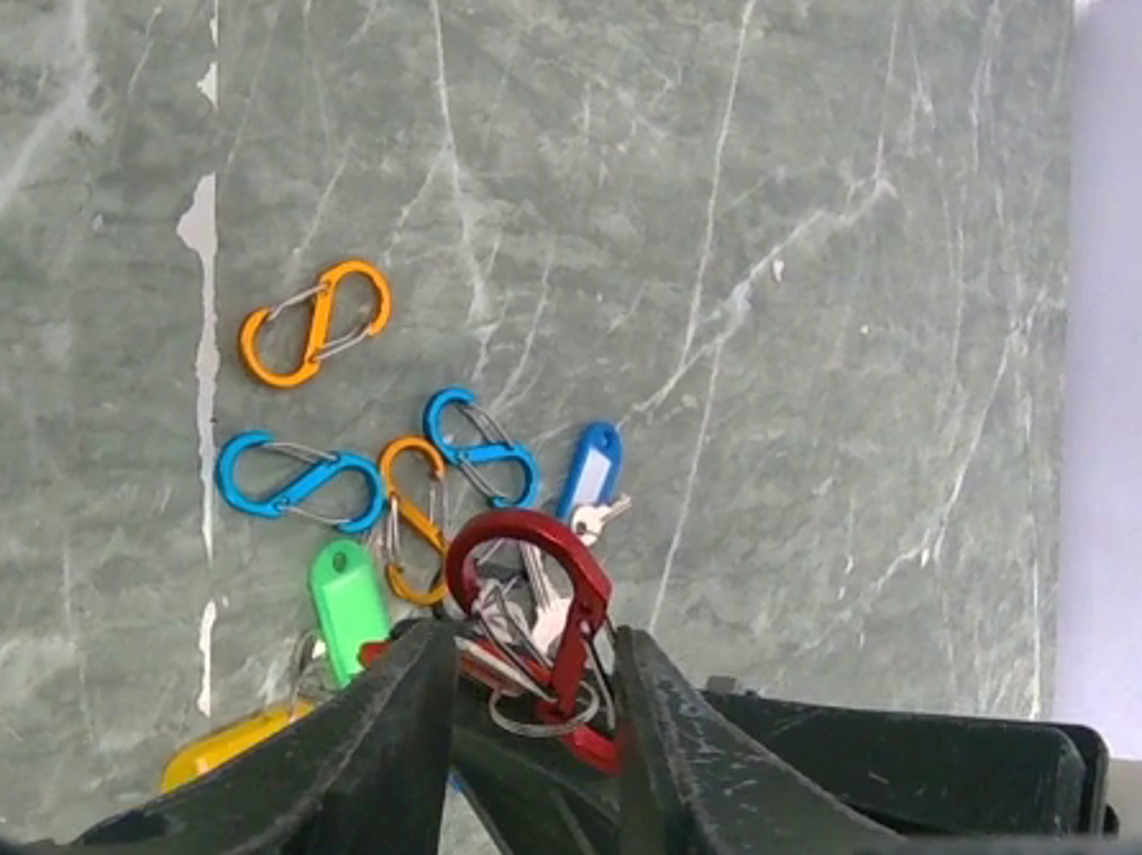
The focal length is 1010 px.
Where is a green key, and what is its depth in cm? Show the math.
Pixel: (346, 587)
Edges: (317, 619), (382, 603)
Size in pixels = sqrt((382 - 317)**2 + (619 - 603)**2) = 67 px
Physical size ~ 2.0 cm
Depth = focal length * physical size / size in pixels = 1010 * 2.0 / 67 = 30.1 cm
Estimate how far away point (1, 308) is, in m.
0.231
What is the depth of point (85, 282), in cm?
24.3
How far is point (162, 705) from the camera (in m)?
0.260
